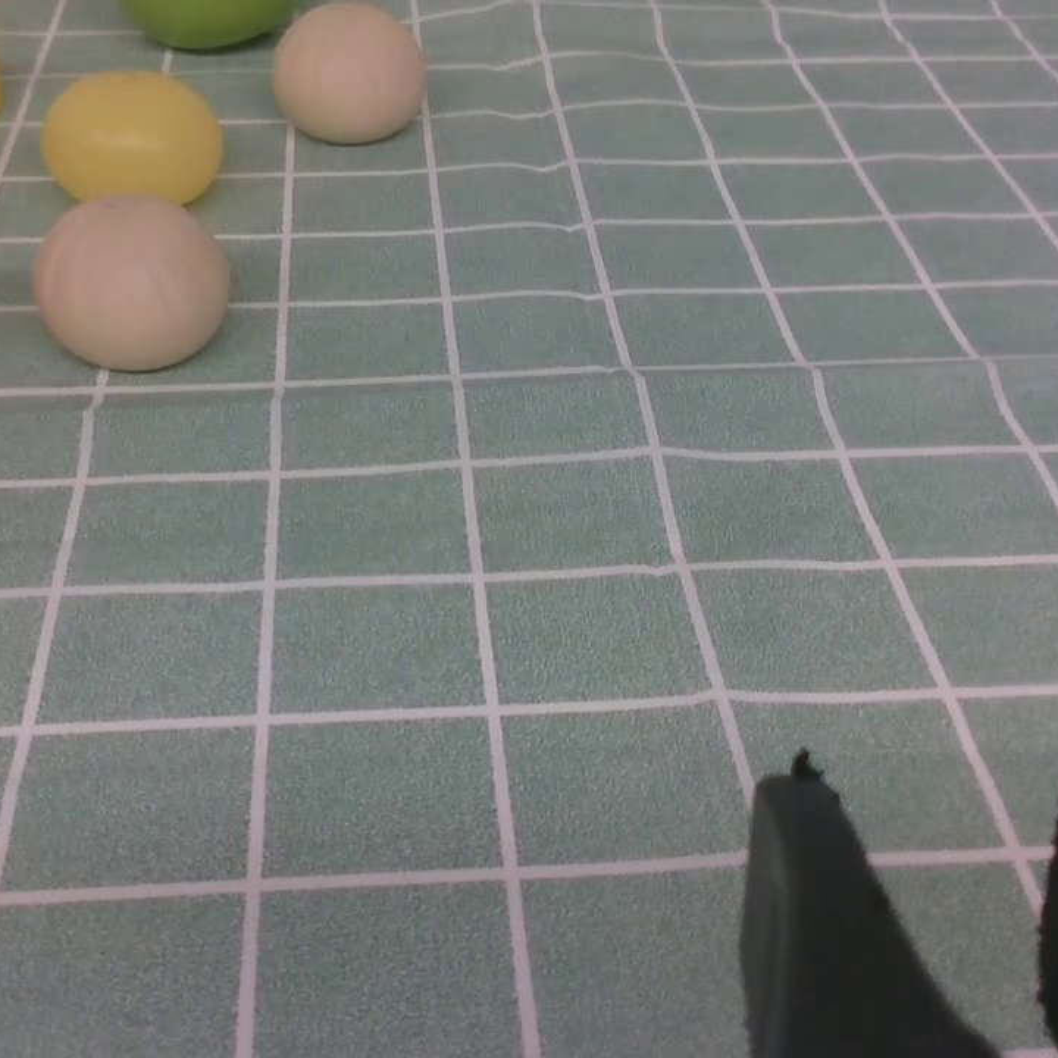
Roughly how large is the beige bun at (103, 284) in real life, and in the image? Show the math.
Physical size ≈ 5.2 cm
Opposite edges: (34, 284), (229, 284)
Size in pixels = 229 - 34 = 195 px
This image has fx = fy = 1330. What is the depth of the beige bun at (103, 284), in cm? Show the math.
Distance from the camera = focal length · physical size / size in pixels = 1330 · 5.2 / 195 = 35.5 cm
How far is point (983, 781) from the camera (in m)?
0.264
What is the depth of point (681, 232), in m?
0.418
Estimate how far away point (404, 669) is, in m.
0.288
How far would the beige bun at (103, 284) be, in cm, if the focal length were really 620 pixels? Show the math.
Distance from the camera = focal length · physical size / size in pixels = 620 · 5.2 / 195 = 16.5 cm
